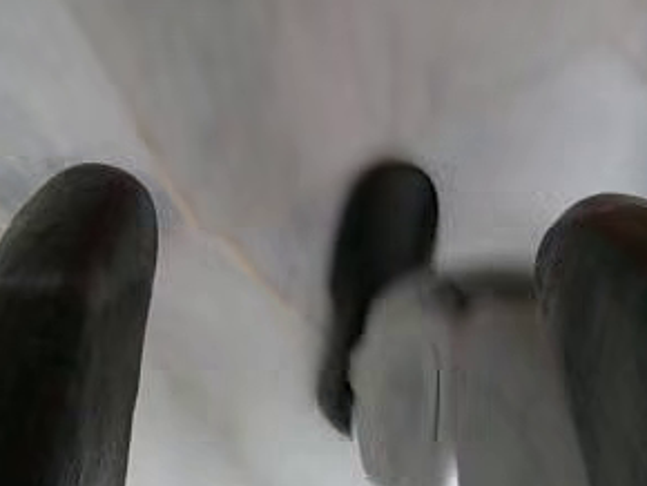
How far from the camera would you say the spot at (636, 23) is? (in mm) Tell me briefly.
The camera sees the spot at (636, 23) at a depth of 646 mm.

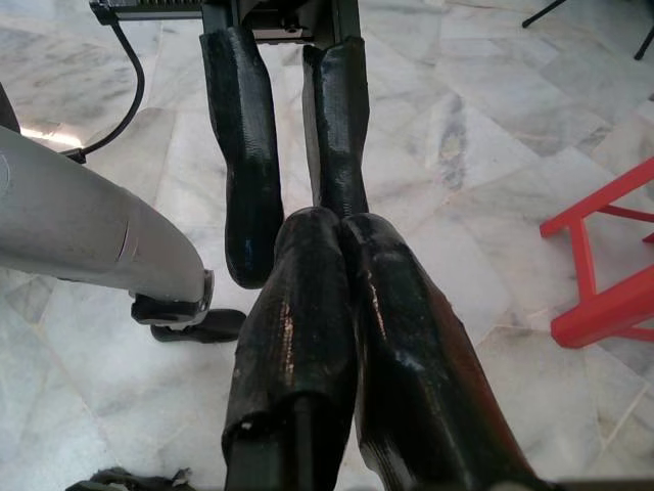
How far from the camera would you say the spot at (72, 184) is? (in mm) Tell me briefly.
The camera sees the spot at (72, 184) at a depth of 307 mm.

